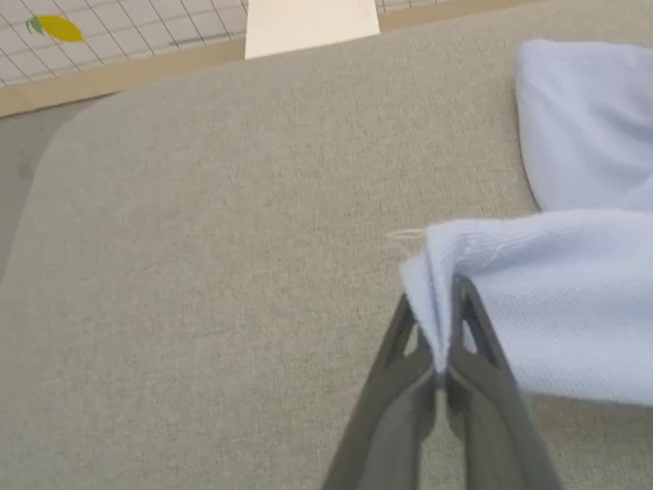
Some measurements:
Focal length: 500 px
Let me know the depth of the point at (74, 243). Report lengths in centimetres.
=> 39.7
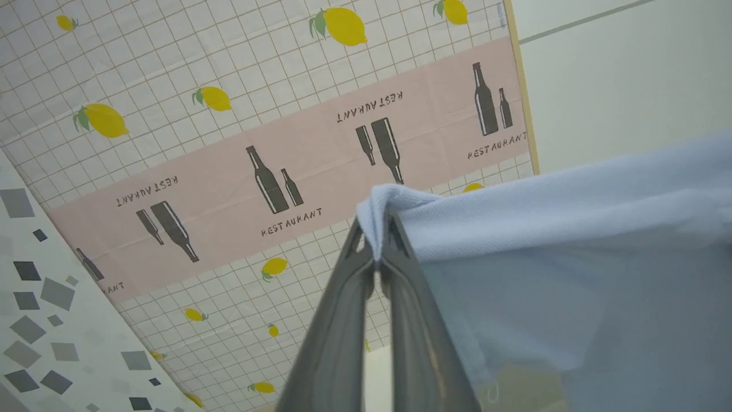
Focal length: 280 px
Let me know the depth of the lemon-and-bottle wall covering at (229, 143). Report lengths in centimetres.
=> 64.5
